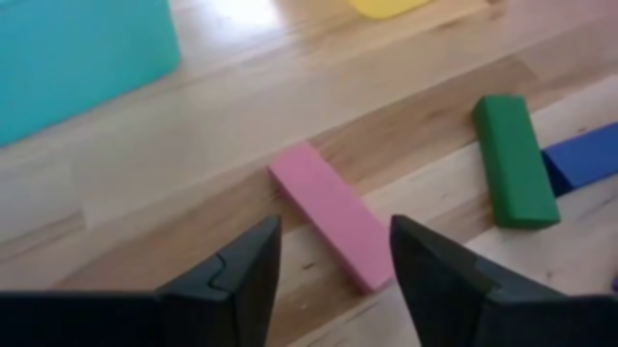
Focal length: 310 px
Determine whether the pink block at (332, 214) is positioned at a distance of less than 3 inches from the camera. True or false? false
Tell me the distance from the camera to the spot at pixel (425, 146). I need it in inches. 7.1 inches
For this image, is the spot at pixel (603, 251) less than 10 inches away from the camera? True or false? true
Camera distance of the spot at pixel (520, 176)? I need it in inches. 6.2 inches
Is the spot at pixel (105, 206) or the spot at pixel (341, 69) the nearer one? the spot at pixel (105, 206)
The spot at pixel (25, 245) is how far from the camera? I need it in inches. 6.0 inches
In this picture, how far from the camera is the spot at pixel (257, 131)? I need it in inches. 7.2 inches
